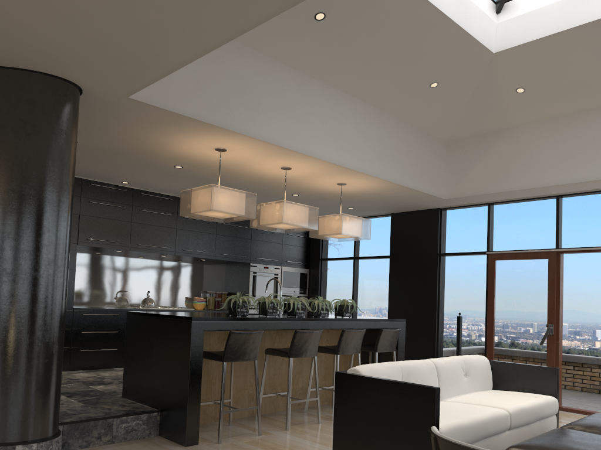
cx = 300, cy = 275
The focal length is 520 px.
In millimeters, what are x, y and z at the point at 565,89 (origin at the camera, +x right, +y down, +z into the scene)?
(2918, -2043, 5706)

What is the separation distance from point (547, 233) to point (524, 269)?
546 millimetres

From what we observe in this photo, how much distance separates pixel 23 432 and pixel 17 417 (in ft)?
0.37

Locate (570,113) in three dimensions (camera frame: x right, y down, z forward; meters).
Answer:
(3.16, -1.89, 6.06)

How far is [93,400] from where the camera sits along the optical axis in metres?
4.89

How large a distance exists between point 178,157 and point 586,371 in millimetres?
6798

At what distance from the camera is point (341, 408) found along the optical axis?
11.9 feet

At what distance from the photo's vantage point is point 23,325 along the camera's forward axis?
3472mm

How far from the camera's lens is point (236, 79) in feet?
15.3

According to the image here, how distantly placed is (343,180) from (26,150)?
146 inches

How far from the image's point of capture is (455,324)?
25.1ft

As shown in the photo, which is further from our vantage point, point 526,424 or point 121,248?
point 121,248

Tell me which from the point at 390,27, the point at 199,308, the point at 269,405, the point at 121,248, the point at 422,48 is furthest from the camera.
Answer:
the point at 199,308

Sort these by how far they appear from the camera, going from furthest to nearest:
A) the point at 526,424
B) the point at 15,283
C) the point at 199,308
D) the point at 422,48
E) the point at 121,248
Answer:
the point at 199,308 → the point at 121,248 → the point at 422,48 → the point at 526,424 → the point at 15,283

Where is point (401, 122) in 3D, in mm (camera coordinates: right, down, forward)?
(1267, -1911, 6486)

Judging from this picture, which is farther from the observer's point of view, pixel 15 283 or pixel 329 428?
pixel 329 428

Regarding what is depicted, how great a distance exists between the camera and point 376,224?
8795 mm

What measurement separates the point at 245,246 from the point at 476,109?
414 centimetres

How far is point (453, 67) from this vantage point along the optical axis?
5.59 m

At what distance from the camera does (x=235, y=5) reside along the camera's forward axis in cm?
266

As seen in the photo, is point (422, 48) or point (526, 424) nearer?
point (526, 424)

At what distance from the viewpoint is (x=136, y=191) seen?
730 cm

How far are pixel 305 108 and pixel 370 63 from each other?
2.63 ft
